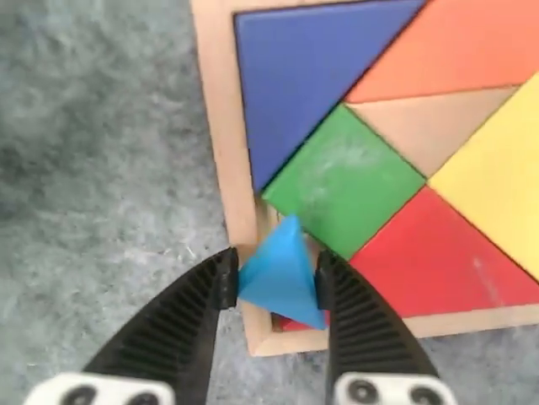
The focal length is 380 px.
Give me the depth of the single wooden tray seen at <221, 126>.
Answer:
11.2 cm
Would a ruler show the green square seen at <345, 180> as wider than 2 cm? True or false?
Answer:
true
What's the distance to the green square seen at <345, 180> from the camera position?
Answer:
11.8 cm
